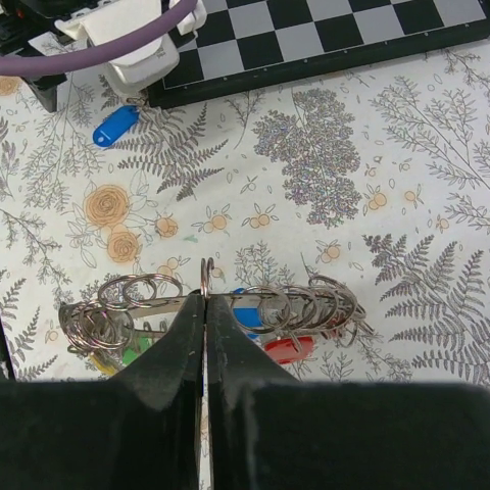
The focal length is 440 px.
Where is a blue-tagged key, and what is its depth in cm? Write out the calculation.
Pixel: (121, 119)
Opposite edges: (97, 144), (135, 106)
Size in the image = sqrt((135 - 97)^2 + (144 - 106)^2) = 54 px
Physical size: about 5.0 cm
Depth = focal length * physical size / size in the image = 440 * 5.0 / 54 = 40.7 cm
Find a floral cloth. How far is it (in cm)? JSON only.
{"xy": [422, 176], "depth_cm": 36.2}
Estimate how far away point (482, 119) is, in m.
0.37
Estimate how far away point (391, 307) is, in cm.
33.3
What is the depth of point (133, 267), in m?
0.36
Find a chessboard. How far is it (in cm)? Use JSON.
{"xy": [268, 41], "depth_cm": 39.2}
